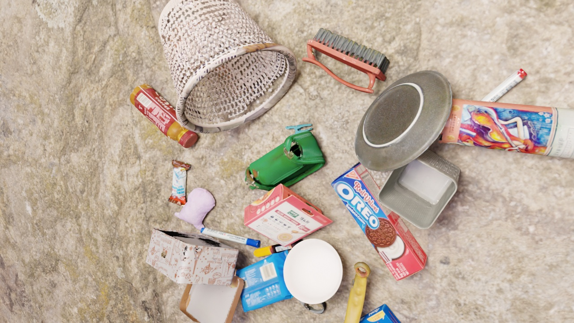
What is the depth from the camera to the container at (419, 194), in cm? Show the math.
Edges: (441, 156), (401, 217)
Actual size across the view ≈ 11.4 cm
Size in the image = √((441 - 401)² + (217 - 156)²) = 73 px
Focal length ≈ 410 px
Depth = focal length × actual size / size in the image = 410 × 11.4 / 73 = 64.0 cm
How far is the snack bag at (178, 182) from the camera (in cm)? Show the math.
Edges: (181, 161), (176, 204)
Actual size across the view ≈ 9.9 cm
Size in the image = √((181 - 176)² + (204 - 161)²) = 43 px
Depth = focal length × actual size / size in the image = 410 × 9.9 / 43 = 94.4 cm
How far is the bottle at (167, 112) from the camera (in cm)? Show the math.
Edges: (134, 88), (194, 144)
Actual size across the view ≈ 18.0 cm
Size in the image = √((194 - 134)² + (144 - 88)²) = 82 px
Depth = focal length × actual size / size in the image = 410 × 18.0 / 82 = 90.0 cm
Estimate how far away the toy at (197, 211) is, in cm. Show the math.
Edges: (207, 189), (187, 222)
Actual size across the view ≈ 8.6 cm
Size in the image = √((207 - 187)² + (222 - 189)²) = 39 px
Depth = focal length × actual size / size in the image = 410 × 8.6 / 39 = 90.4 cm
